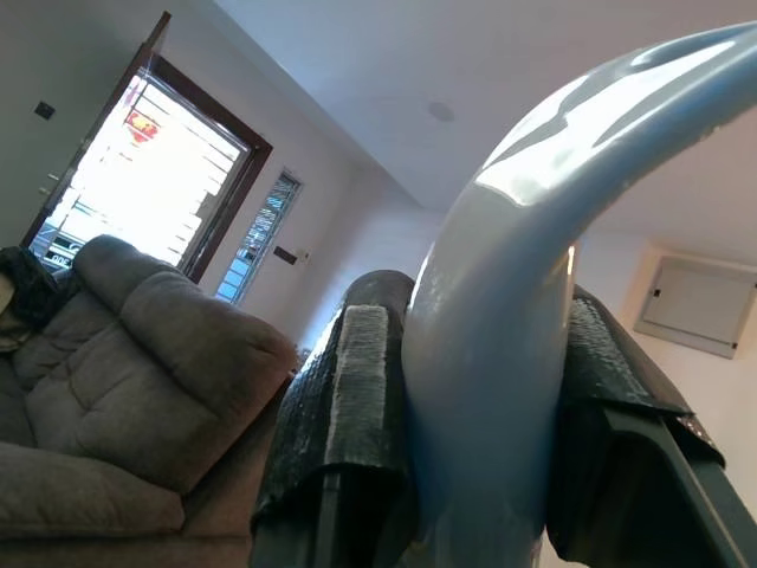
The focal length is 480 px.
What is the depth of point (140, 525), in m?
0.858
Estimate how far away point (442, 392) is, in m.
0.059
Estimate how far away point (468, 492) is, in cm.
6.2
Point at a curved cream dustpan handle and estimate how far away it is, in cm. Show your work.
Position in the image: (498, 454)
Edge pixels: (423, 519), (658, 46)
Size in the image = sqrt((658 - 423)^2 + (519 - 46)^2) = 528 px
Real size ≈ 7.0 cm
Distance from the camera = focal length * real size / size in the image = 480 * 7.0 / 528 = 6.4 cm
